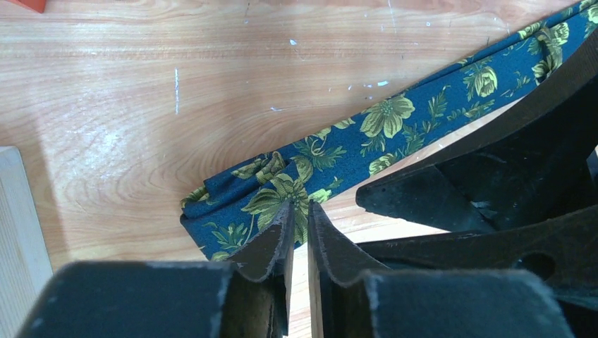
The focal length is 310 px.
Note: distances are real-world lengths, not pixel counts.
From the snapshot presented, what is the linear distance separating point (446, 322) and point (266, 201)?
12.1 cm

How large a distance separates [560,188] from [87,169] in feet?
0.681

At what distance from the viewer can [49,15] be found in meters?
0.131

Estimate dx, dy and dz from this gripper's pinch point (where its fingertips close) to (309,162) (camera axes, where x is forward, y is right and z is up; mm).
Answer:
(39, 4, 23)

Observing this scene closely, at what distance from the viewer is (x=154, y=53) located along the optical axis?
0.151m

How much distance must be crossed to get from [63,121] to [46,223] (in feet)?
0.172

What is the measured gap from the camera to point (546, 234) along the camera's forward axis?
0.072 meters

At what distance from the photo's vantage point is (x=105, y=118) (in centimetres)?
14.9

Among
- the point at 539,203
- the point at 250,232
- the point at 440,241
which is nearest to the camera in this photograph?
the point at 440,241

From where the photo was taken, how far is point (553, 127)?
9.6 centimetres

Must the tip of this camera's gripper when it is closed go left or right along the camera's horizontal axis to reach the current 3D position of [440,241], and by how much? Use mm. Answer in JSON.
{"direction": "right", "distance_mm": 45}

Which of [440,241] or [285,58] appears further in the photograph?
[285,58]

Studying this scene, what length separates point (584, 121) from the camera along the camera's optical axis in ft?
0.300

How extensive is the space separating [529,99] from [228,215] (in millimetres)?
129

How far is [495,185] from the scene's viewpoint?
12.0 centimetres

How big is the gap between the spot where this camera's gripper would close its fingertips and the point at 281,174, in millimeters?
19

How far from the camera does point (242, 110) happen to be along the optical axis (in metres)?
0.176

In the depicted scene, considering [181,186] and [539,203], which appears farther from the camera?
[181,186]

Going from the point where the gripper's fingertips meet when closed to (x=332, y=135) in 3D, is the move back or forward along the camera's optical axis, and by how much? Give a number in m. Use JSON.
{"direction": "forward", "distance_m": 0.042}

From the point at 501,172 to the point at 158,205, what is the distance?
0.167 metres

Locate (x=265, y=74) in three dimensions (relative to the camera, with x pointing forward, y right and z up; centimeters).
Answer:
(17.6, -2.3, 5.6)

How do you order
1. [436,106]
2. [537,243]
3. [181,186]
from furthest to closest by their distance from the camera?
[436,106] → [181,186] → [537,243]

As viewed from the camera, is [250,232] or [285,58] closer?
[250,232]

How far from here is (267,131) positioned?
0.185m

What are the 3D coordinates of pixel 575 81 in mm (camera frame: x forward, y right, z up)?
(89, 80, 27)

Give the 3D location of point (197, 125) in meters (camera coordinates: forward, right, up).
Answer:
(0.168, -0.059, 0.025)
